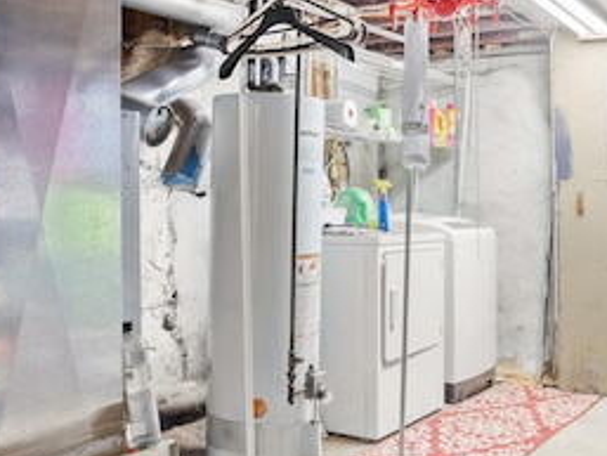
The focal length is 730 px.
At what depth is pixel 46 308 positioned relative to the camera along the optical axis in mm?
1854

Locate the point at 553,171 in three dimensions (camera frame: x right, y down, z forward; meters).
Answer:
(1.73, -0.39, 4.84)

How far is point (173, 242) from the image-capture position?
4.29 meters

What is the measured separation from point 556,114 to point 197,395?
295 centimetres

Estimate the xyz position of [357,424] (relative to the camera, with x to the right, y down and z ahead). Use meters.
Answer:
(0.31, 1.05, 3.90)

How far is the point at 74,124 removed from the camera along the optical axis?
1910mm

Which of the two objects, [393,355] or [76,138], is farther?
[393,355]

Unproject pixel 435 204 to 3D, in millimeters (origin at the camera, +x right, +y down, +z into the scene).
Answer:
(1069, -187, 5718)

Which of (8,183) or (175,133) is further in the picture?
(175,133)

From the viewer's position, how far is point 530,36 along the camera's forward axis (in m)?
5.06

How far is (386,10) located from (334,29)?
4.04ft

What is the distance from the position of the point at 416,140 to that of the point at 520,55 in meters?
2.89

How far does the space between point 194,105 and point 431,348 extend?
195 cm

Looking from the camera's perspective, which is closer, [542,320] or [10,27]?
[10,27]

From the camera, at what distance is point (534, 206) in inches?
206

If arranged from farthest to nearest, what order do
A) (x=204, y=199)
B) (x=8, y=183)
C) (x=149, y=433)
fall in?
(x=204, y=199)
(x=149, y=433)
(x=8, y=183)

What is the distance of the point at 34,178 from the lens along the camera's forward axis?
5.98 ft

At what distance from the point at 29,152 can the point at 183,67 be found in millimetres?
1436

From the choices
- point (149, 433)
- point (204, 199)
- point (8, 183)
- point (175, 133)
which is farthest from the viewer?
point (204, 199)

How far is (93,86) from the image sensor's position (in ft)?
6.43

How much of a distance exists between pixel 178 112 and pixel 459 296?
213 cm

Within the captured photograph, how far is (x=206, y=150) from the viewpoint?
365cm

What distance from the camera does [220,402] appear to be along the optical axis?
339 cm
